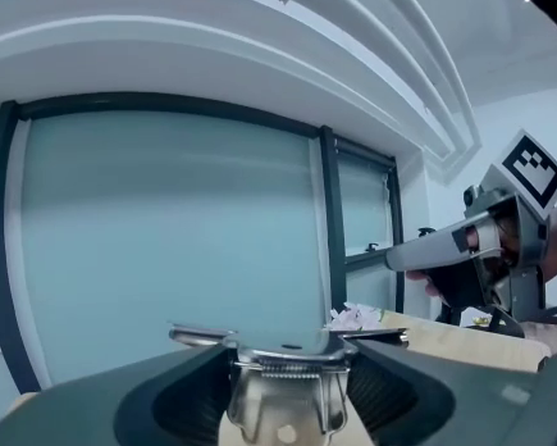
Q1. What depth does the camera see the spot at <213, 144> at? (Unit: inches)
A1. 34.8 inches

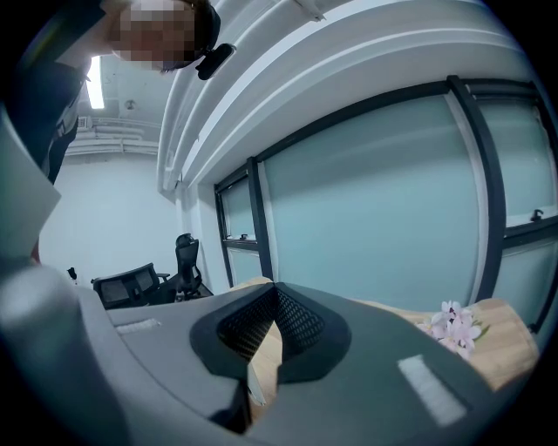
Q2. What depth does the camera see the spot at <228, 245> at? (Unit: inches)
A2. 70.1 inches

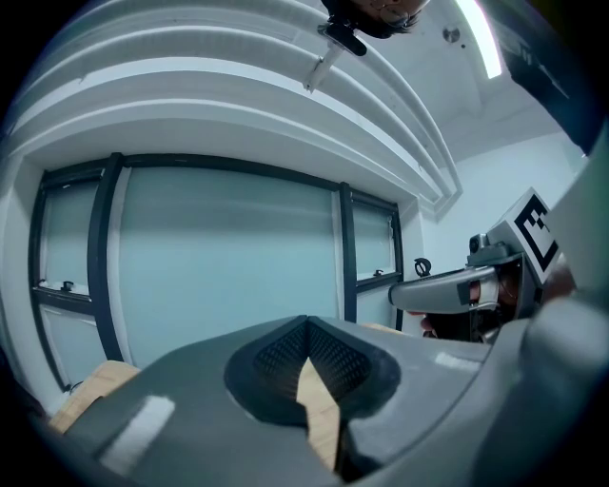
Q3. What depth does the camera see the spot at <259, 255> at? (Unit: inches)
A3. 33.4 inches

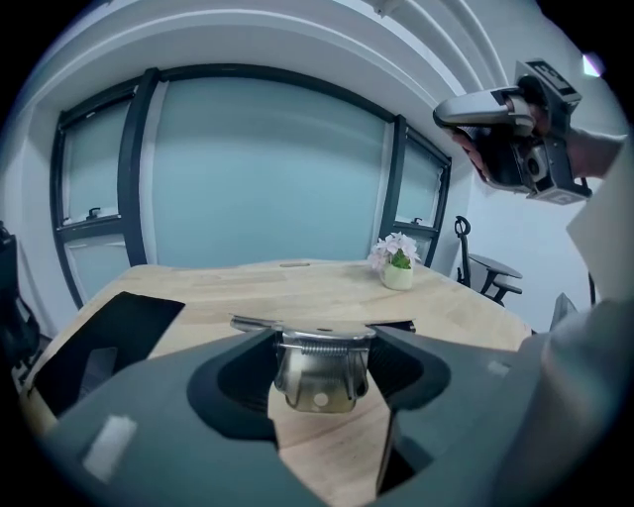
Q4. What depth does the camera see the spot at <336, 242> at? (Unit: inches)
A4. 41.3 inches

